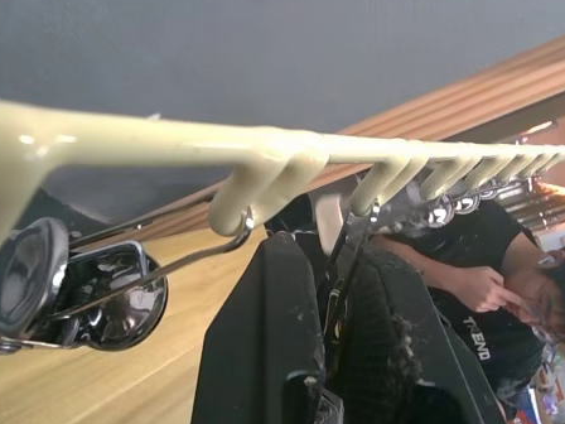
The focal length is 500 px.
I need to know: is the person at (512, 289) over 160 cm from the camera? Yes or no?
No
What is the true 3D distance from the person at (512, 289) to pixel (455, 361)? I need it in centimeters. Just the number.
99.0
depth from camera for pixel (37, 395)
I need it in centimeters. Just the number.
29.4
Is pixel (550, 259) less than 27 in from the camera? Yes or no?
No
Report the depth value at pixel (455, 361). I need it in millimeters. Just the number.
63
